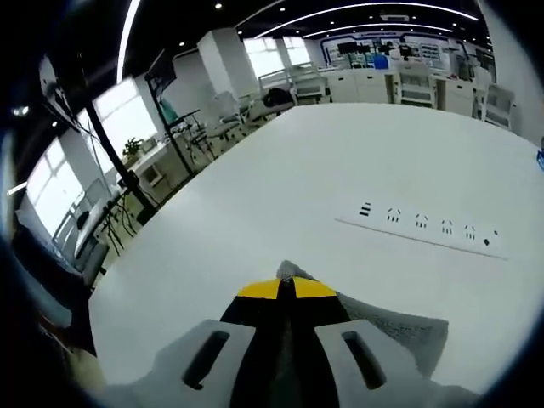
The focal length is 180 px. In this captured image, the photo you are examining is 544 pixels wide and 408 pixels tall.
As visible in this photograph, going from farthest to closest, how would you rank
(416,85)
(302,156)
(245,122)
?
1. (245,122)
2. (416,85)
3. (302,156)

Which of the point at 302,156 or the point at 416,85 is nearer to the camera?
the point at 302,156

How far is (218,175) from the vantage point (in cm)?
46.6

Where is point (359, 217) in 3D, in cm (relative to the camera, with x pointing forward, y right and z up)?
(23.0, 10.7, -2.6)

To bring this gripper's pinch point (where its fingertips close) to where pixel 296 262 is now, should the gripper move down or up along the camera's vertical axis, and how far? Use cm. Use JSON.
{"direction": "down", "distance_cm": 2.3}

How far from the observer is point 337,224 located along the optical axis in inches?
9.18

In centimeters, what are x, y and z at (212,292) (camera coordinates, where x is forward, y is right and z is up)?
(20.4, -9.2, -12.7)

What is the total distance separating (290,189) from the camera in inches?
12.64

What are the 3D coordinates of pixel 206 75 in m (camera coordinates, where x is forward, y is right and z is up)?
(3.649, -1.984, 3.275)

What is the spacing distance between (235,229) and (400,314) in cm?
26.2

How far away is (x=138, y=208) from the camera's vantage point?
2168 mm

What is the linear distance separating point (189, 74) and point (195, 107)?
986mm

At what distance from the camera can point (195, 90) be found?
3.60 m

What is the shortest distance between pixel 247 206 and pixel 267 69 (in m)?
5.60

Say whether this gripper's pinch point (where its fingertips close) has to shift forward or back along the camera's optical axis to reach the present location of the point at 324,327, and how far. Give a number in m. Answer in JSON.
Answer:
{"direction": "back", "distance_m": 0.071}

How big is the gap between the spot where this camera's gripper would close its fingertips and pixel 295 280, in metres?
0.02

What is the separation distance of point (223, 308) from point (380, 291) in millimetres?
182

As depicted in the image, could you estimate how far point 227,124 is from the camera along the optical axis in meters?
2.73

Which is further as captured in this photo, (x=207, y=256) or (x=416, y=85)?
(x=416, y=85)

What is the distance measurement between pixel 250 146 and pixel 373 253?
486 mm

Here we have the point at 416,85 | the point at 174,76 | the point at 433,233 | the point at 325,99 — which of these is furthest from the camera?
the point at 325,99

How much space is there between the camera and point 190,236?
306 mm

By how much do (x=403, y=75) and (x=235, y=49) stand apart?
3593 millimetres

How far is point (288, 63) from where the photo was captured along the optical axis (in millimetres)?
4767

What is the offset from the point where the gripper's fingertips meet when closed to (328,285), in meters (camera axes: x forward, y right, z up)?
(0.048, 0.040, -0.040)

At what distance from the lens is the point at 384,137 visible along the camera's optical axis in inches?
14.44

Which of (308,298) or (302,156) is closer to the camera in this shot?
(308,298)
